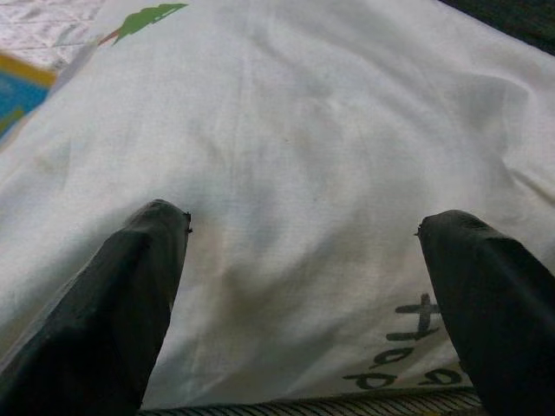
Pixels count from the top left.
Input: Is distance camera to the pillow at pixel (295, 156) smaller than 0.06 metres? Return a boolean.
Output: false
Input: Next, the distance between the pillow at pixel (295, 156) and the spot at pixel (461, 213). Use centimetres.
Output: 5.8 centimetres
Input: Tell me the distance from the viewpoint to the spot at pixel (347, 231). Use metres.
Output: 0.120 metres
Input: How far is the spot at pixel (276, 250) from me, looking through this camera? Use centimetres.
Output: 11.8 centimetres
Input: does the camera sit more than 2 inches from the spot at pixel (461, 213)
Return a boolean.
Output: true
